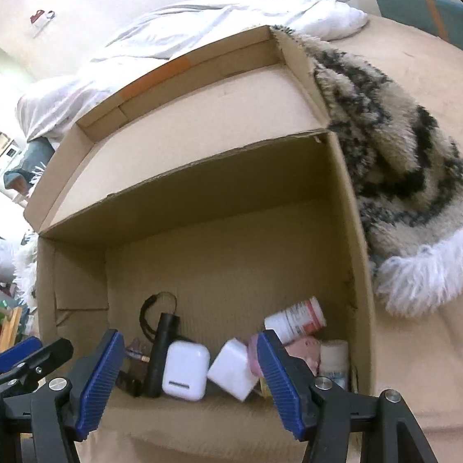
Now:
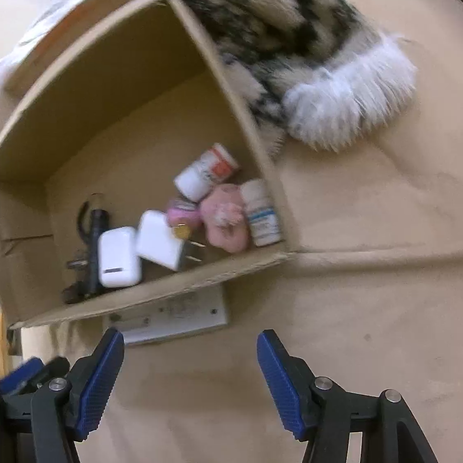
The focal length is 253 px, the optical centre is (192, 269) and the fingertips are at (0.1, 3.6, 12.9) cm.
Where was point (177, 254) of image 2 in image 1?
[249, 390]
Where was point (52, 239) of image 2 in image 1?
[106, 314]
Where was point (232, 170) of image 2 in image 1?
[319, 327]
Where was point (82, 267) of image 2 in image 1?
[139, 361]
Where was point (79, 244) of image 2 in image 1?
[138, 334]
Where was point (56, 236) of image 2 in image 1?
[111, 311]
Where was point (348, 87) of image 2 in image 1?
[442, 271]
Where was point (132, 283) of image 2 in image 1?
[194, 399]
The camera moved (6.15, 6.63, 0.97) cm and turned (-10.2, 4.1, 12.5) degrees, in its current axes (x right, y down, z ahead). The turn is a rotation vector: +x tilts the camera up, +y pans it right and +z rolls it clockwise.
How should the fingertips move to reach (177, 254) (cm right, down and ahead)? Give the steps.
Same point in image 1: (249, 390)
Lens distortion: too large to triangulate
Depth ~ 19.8 cm
Right of the camera = (x - centre x) * depth / focal length = (177 - 192) * 19.8 / 253 = -1.2 cm
Down from the camera = (y - centre y) * depth / focal length = (254 - 269) * 19.8 / 253 = -1.2 cm
From the fingertips = (right, down, depth) - fingertips = (-1.2, -1.2, 19.8) - (0.1, 3.6, 12.9) = (-1.3, -4.8, 6.9) cm
Between the fingers? no
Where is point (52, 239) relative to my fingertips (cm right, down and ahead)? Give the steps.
Same point in image 1: (106, 314)
Lens distortion: too large to triangulate
Depth ~ 29.6 cm
Right of the camera ~ -18.5 cm
Down from the camera ~ -4.0 cm
From the fingertips = (right, down, depth) - fingertips = (-18.5, -4.0, 29.6) - (0.1, 3.6, 12.9) = (-18.6, -7.6, 16.7) cm
Between the fingers? no
